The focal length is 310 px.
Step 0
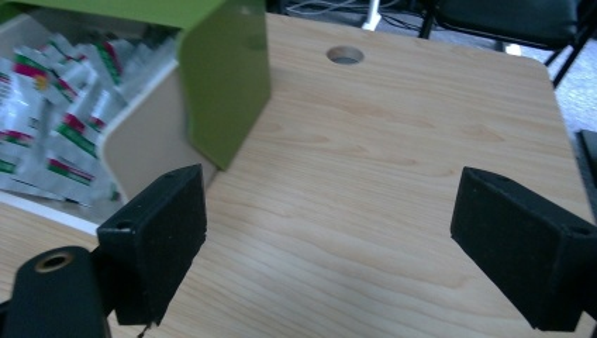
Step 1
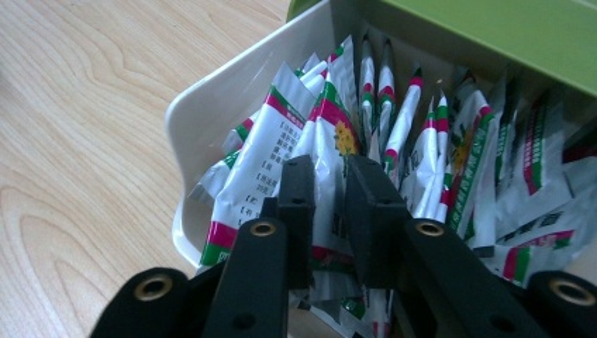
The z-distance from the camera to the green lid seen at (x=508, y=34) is 4.4 inches.
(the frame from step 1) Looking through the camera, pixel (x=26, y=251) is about 6.7 inches away.
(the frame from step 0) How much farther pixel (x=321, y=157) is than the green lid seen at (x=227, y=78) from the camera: 2.0 inches.
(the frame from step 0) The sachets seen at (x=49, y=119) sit 7.1 inches from the camera.
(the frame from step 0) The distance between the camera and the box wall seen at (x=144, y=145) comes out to 6.6 inches.
